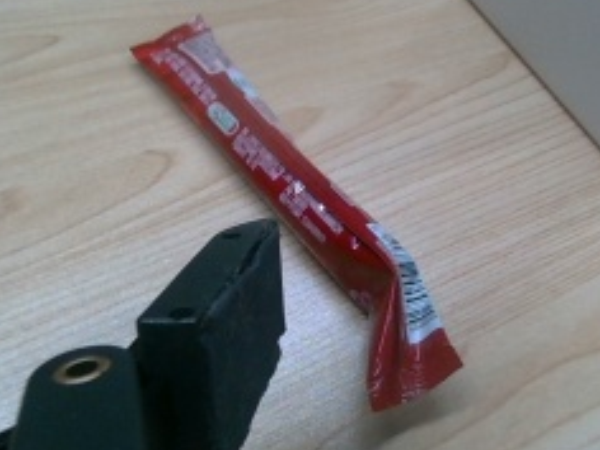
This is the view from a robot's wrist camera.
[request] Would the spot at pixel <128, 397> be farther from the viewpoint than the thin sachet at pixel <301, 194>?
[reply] no
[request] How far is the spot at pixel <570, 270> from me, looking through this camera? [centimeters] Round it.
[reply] 16 centimeters
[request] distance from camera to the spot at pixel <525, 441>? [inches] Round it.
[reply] 5 inches
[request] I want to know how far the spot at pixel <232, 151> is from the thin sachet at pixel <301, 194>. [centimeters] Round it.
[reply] 3 centimeters
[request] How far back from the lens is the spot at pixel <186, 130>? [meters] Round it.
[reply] 0.18 meters
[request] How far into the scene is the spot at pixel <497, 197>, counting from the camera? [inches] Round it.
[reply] 7 inches
